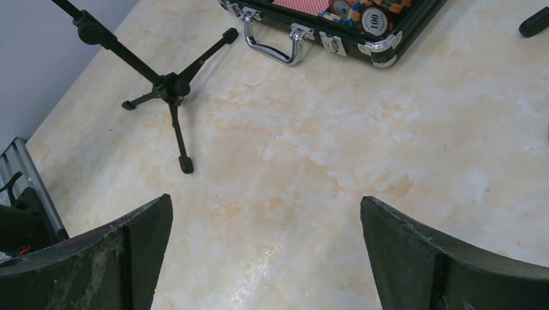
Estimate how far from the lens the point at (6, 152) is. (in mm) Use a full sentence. The z-distance from the camera to the point at (6, 152) is 660 mm.
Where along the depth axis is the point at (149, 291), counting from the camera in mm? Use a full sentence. The distance from the camera to the point at (149, 291) comes out to 119 mm.
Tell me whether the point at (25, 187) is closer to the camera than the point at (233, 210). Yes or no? No
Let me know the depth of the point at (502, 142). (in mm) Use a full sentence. Looking through the camera, the point at (502, 142) is about 227 mm away.
